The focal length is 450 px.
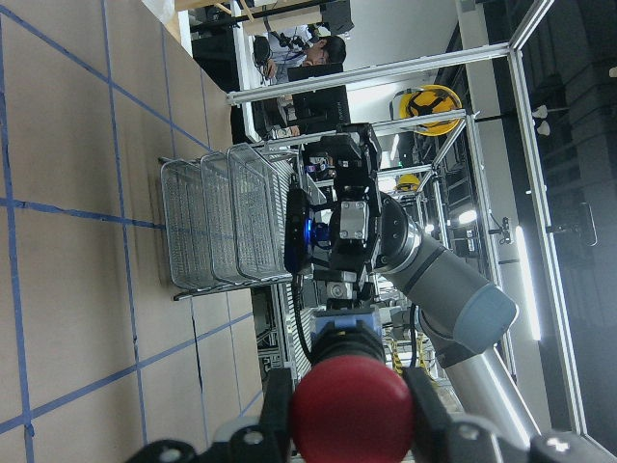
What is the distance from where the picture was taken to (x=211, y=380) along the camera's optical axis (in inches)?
40.52

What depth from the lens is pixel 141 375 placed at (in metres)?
0.739

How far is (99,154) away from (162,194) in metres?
0.204

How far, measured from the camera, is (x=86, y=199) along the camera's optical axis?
2.143ft

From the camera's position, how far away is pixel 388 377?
0.131 meters

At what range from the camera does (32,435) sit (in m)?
0.498

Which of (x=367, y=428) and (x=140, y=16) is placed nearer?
(x=367, y=428)

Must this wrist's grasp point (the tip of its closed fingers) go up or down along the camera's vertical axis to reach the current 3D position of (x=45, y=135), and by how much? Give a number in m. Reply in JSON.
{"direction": "up", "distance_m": 0.186}

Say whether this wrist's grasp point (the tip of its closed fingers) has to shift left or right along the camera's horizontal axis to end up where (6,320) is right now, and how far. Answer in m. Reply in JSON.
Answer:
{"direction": "left", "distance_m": 0.344}

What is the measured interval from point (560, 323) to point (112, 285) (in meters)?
1.191

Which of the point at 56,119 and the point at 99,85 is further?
the point at 99,85

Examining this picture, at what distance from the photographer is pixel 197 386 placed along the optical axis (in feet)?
3.107

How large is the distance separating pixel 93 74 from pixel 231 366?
0.771 meters

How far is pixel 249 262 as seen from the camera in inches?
35.78

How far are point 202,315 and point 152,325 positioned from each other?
0.771ft

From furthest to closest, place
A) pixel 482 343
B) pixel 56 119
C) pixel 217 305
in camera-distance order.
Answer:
pixel 217 305 > pixel 56 119 > pixel 482 343

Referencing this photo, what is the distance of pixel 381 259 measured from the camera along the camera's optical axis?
0.441 meters

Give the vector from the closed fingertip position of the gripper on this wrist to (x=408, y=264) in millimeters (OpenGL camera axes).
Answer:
(91, 24, -317)

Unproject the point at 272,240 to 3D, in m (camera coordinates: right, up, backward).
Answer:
(-0.093, -0.017, -1.072)

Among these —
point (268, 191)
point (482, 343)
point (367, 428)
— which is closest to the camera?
point (367, 428)

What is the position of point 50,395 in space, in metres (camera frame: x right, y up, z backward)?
(-0.312, -0.195, -0.534)

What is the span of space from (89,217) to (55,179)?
8.1cm

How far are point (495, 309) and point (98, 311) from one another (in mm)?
534

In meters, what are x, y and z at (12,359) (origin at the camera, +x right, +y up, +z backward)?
(-0.326, -0.137, -0.485)

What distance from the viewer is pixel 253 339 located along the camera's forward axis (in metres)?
1.397

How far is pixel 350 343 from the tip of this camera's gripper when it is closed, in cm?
1.8

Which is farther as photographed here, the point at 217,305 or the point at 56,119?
the point at 217,305
